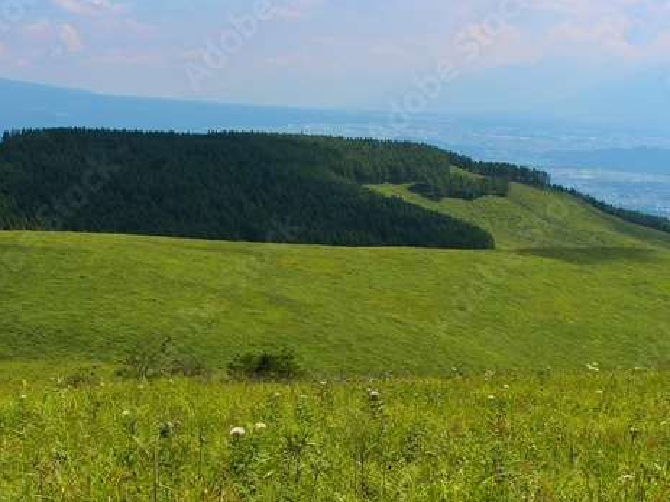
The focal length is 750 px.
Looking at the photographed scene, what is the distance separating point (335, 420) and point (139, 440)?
2.54m

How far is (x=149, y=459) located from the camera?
226 inches

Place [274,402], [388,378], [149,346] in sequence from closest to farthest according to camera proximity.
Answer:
[274,402]
[388,378]
[149,346]

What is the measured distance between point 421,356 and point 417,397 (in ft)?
205

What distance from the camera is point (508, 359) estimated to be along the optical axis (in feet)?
252

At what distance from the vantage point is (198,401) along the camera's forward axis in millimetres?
10114

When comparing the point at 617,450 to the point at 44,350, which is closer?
the point at 617,450

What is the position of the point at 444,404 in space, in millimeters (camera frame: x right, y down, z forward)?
(1631, 2294, 10897)

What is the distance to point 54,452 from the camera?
6191 millimetres

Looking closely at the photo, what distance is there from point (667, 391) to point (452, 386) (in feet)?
13.3

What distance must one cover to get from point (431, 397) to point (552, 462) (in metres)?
5.69

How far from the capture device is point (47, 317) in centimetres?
7338

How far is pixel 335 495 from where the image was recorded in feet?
16.5

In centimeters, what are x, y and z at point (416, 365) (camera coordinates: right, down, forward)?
(781, 1115, 7103)

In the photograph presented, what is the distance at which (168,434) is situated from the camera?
20.9 ft

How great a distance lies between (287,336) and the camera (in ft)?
243

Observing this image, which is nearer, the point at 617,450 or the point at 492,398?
the point at 617,450

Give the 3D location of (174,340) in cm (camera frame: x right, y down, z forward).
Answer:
(-1492, 857, 6971)

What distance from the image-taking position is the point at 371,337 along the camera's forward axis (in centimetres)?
7639

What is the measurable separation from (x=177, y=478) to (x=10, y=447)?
211cm

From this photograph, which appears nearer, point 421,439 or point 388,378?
point 421,439

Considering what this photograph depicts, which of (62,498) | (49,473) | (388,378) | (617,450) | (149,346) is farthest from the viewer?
(149,346)

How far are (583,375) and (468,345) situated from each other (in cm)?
6129
